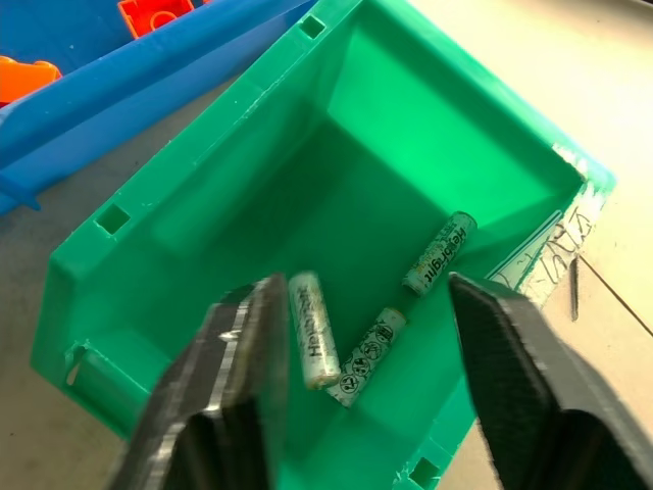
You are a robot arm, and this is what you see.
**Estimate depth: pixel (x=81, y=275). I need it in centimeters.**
About 10.6 centimeters from the camera.

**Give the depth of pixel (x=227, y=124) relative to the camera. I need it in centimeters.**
Depth: 12.3 centimeters.

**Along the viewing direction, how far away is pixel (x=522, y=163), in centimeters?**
About 16.5 centimeters from the camera.

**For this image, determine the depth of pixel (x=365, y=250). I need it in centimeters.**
Roughly 20.6 centimeters.

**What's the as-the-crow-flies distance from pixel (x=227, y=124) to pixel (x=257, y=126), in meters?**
0.017 meters

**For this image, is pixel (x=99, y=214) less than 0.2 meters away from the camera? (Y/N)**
Y

